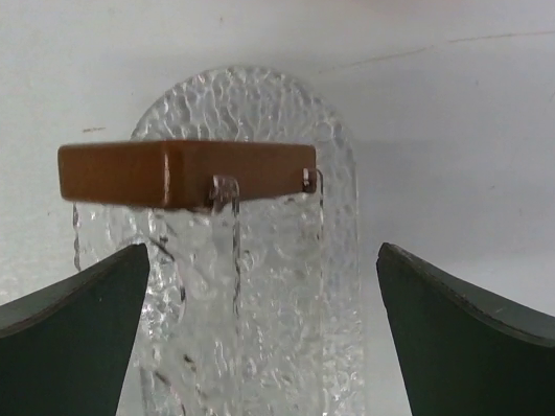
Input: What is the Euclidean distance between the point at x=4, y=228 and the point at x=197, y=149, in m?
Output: 0.129 metres
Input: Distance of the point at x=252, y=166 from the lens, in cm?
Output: 13.9 centimetres
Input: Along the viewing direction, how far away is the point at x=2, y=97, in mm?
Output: 183 millimetres
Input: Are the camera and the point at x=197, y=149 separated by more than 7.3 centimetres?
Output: yep
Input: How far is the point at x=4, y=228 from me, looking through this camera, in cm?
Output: 18.9 centimetres
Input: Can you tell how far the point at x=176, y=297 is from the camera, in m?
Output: 0.206 metres
